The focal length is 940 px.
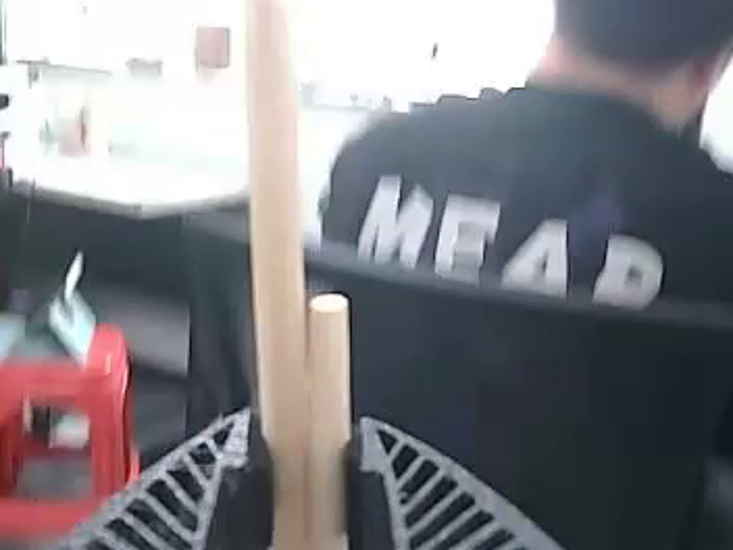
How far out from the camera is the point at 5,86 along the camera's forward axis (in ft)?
8.362

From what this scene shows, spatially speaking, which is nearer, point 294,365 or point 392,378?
point 294,365

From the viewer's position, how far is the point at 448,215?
2.522ft

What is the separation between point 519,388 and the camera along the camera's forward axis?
682 mm

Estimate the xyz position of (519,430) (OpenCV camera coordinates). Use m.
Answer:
(0.112, 0.113, 0.691)

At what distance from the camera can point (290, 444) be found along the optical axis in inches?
4.99

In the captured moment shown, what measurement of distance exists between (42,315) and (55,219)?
2.808 feet

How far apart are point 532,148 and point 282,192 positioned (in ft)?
2.152

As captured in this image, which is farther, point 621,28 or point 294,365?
point 621,28

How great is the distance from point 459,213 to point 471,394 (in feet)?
0.508

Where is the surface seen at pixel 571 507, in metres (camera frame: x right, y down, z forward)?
(0.151, 0.171, 0.698)

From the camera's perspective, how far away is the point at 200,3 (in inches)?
103.77

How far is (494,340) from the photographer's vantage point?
2.222 feet

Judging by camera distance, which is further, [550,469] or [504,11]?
[504,11]

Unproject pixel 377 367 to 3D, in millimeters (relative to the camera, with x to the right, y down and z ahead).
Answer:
(9, 70, 714)

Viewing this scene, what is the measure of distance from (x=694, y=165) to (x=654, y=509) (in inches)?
10.48

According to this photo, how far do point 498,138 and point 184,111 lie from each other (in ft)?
6.826

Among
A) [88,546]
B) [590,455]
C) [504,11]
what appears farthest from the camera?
[504,11]

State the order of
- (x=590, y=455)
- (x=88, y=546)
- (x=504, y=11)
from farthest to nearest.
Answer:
(x=504, y=11) → (x=590, y=455) → (x=88, y=546)

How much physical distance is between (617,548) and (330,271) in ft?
0.968

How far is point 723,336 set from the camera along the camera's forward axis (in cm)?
64.9

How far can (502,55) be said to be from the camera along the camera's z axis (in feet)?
7.363

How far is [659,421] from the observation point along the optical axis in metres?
0.668
